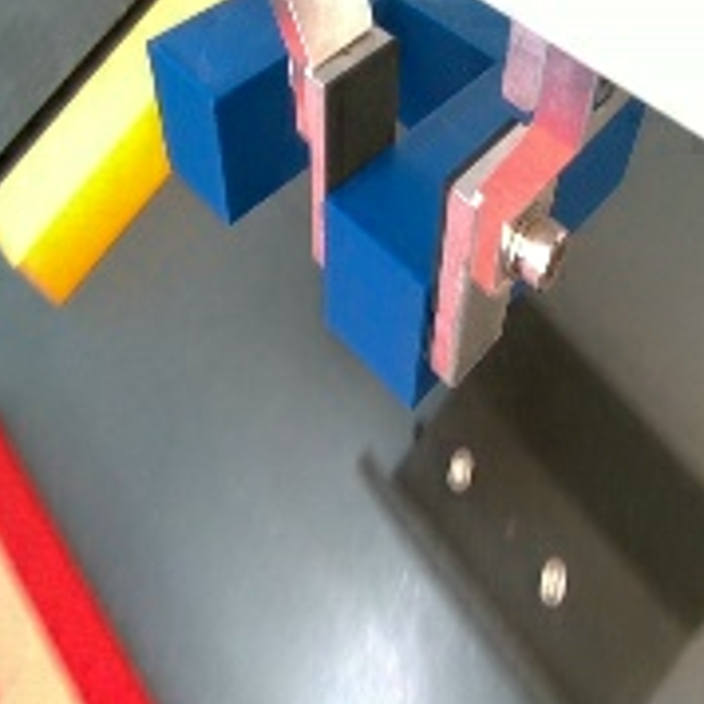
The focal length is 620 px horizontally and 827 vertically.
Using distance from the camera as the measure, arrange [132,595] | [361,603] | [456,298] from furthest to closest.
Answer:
[132,595], [361,603], [456,298]

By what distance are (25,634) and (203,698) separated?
76 mm

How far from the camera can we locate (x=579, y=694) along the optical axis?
23.0 cm

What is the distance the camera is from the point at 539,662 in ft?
0.775

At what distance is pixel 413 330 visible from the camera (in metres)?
0.140

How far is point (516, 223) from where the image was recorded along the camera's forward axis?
113 millimetres

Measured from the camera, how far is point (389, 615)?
261mm

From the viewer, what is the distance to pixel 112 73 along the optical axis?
33.0 cm

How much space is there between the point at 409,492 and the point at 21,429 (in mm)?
207

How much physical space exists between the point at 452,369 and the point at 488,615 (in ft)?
0.325

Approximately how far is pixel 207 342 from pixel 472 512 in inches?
5.81

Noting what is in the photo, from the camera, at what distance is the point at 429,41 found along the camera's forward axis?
199mm

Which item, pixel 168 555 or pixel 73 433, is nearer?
pixel 168 555

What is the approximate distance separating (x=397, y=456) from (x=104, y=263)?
0.602ft

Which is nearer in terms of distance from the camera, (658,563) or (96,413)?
(658,563)

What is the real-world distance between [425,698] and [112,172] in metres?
0.246

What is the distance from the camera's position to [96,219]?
0.333 metres

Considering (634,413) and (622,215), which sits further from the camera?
(622,215)

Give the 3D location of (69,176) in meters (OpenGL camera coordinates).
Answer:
(-0.141, 0.066, -0.317)

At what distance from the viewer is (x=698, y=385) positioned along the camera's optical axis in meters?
0.262

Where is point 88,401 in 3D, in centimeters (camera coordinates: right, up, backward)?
(-13.6, -2.0, -32.2)

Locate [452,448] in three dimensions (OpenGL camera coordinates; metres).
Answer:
(0.044, -0.032, -0.269)

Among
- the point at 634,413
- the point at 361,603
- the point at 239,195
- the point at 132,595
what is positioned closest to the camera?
the point at 239,195
